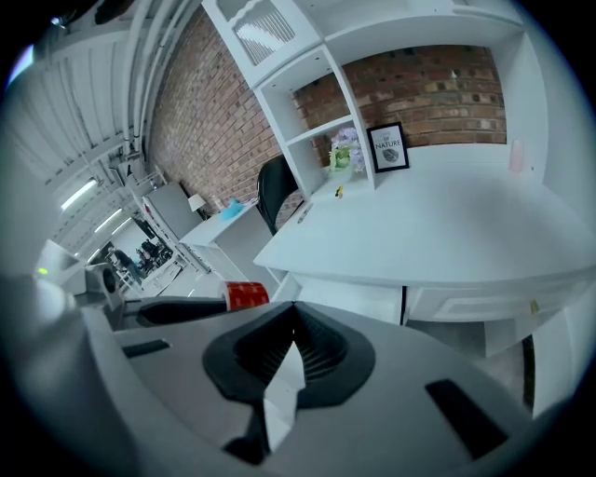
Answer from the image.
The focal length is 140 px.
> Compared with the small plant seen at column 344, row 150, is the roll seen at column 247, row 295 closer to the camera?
yep
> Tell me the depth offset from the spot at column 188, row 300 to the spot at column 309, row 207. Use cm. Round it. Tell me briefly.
Close to 42 centimetres.
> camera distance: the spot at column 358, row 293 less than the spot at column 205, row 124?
yep
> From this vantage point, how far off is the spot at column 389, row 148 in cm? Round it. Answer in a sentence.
The depth is 48 centimetres.
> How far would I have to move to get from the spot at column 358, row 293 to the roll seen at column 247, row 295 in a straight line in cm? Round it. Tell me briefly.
approx 33 centimetres
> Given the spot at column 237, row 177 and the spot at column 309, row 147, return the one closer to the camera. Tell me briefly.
Closer: the spot at column 309, row 147
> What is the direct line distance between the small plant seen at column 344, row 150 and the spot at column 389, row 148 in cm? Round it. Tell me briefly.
Straight line: 27 centimetres.
